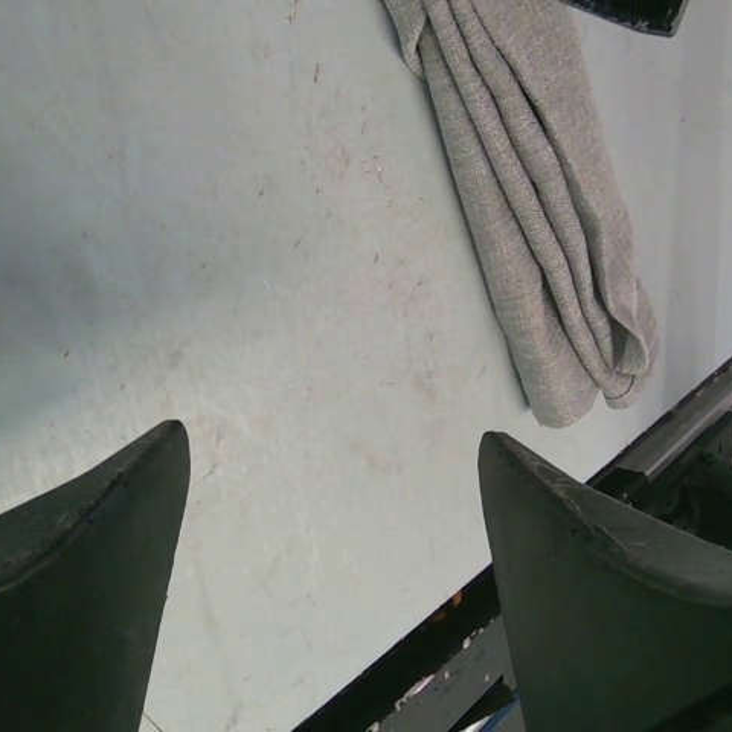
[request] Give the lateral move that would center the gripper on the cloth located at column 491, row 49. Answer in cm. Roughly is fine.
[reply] 6 to the right
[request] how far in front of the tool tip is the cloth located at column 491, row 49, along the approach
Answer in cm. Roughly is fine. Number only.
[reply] 17
